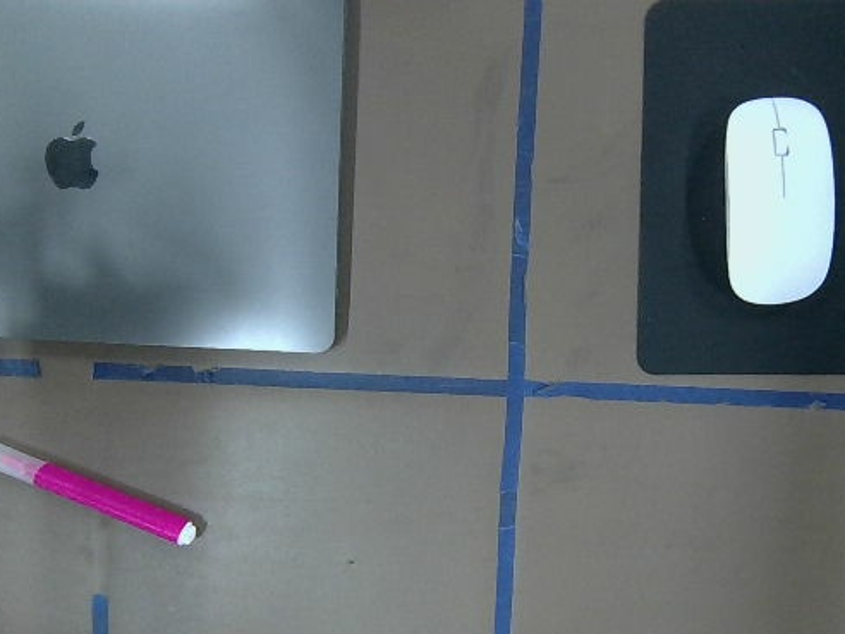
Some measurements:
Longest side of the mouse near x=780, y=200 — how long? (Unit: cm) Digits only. 11.2
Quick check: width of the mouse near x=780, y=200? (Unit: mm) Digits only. 60
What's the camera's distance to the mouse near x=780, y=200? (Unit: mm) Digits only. 433
